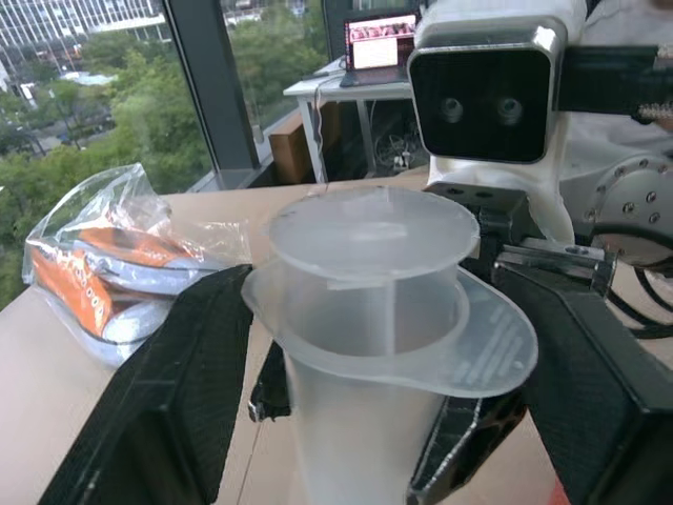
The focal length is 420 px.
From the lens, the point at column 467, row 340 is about 7.7 centimetres away.
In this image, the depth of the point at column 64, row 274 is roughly 46.5 centimetres.
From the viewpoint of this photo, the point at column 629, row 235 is 20.1 centimetres away.
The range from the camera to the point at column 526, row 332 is 7.5 centimetres.
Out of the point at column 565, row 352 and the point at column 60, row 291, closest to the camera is the point at column 565, row 352.
